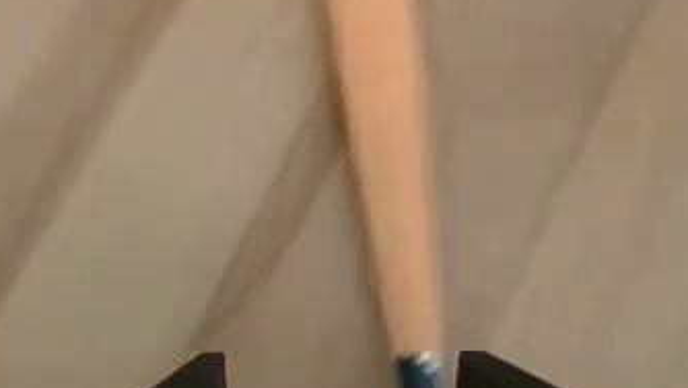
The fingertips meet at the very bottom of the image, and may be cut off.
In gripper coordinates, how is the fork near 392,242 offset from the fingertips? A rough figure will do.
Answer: 1 cm to the right, then 1 cm up, then 4 cm forward
